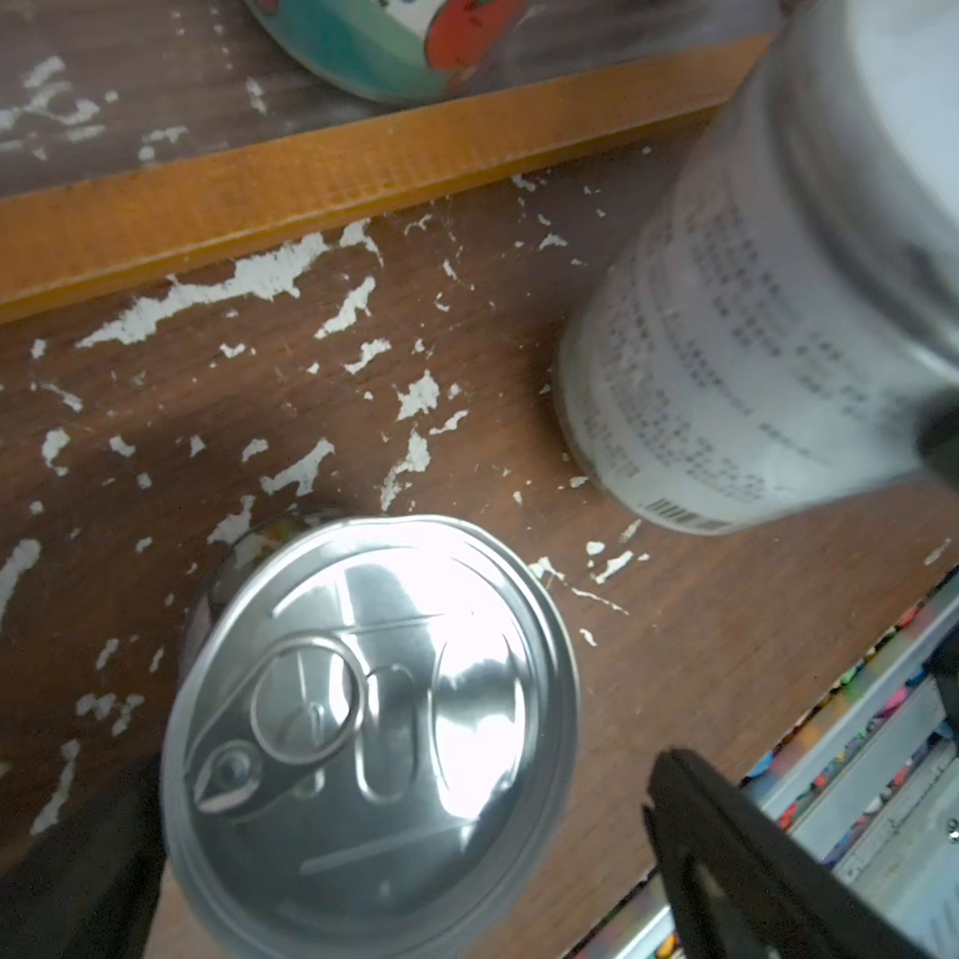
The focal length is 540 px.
- How far off is the tin at x=375, y=730 from the fingertips in each gripper direction in cm? Roughly is fine. Number only. Count right and up and forward as positive.
= [-1, +1, +0]
